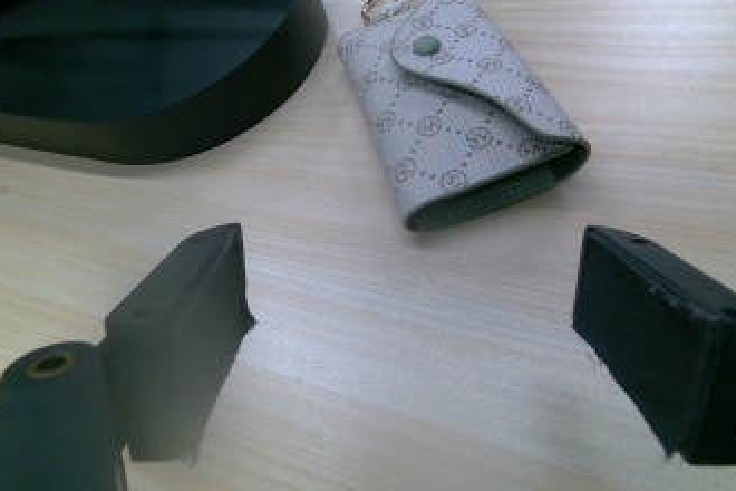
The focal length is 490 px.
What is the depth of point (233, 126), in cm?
21.7
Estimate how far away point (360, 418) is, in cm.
14.3
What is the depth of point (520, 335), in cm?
14.6
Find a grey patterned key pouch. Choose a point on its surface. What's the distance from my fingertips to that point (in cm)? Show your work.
Where the fingertips would meet: pixel (405, 251), depth: about 11.2 cm
Grey patterned key pouch: pixel (480, 143), depth: about 16.2 cm
Forward = object depth - fingertip depth = 16.2 - 11.2 = 5.0 cm
Right of the fingertips: about 2.9 cm
Down from the fingertips: about -3.3 cm
Straight-line distance = sqrt(forward^2 + right^2 + down^2) = sqrt(5.0^2 + 2.9^2 + (-3.3)^2) = 6.7 cm
